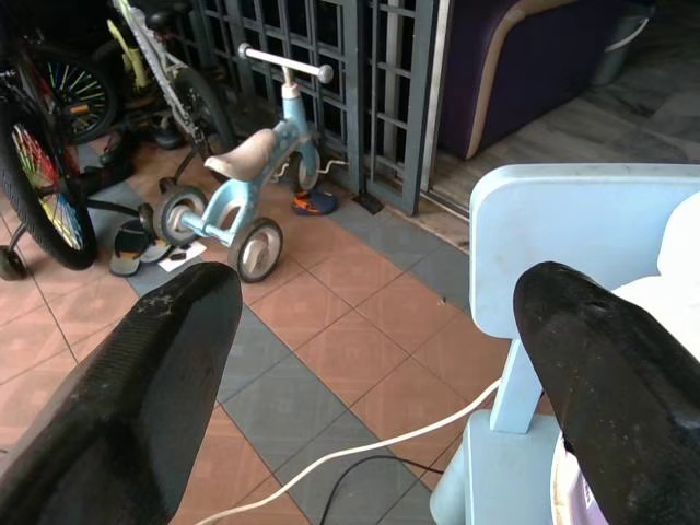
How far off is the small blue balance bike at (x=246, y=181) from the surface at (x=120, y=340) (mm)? roughly 1130 mm
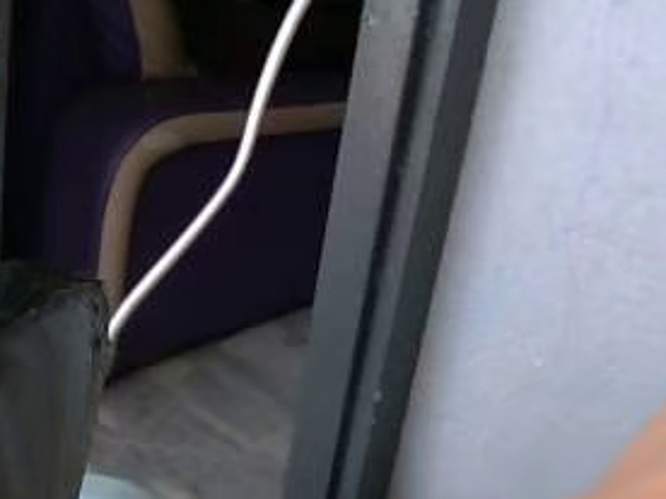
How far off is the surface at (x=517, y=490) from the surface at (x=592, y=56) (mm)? roughly 362 mm
